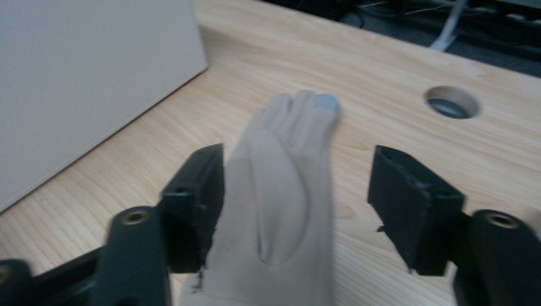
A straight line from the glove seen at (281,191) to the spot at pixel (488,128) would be 0.20 m long.
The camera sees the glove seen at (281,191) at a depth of 0.20 m.
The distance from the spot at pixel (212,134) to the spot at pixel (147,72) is 0.09 m.
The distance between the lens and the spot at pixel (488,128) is 0.25 m.
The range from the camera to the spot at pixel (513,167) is 0.22 m.
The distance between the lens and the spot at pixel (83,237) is 0.20 m.
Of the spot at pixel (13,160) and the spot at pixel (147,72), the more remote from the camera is the spot at pixel (147,72).
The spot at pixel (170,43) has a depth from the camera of 0.26 m.
